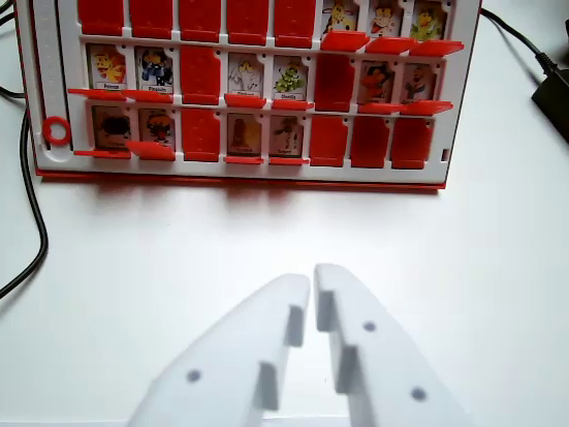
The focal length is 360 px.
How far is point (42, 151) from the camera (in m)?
0.26
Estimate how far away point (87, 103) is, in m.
0.25
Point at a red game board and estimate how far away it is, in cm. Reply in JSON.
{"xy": [240, 173], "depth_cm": 27.0}
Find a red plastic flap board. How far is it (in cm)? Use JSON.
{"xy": [246, 93], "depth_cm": 25.8}
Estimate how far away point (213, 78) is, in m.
0.25
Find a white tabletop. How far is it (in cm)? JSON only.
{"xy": [147, 268], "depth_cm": 24.1}
